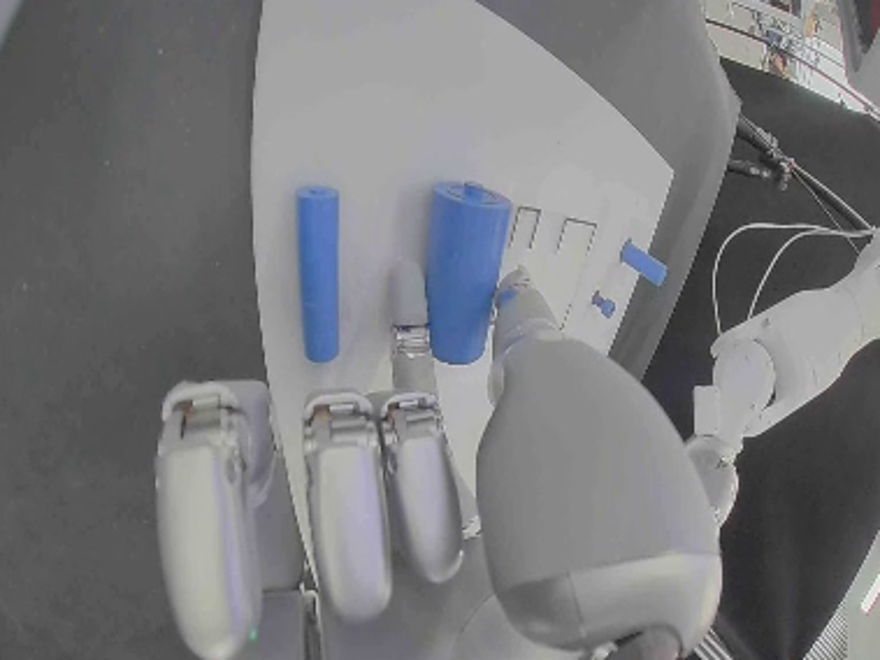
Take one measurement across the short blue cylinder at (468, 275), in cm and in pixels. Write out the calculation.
Actual span ≈ 2.9 cm
Endpoints: (426, 268), (497, 280)
Apparent span = sqrt((497 - 426)^2 + (280 - 268)^2) = 72 px
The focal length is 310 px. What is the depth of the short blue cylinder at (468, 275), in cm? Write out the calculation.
Distance from the camera = focal length * actual span / apparent span = 310 * 2.9 / 72 = 12.5 cm
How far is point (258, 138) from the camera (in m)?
0.074
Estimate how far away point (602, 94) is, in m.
0.173
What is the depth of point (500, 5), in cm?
10.5
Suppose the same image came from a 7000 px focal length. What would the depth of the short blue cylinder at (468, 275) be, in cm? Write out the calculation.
Distance from the camera = focal length * actual span / apparent span = 7000 * 2.9 / 72 = 281.9 cm
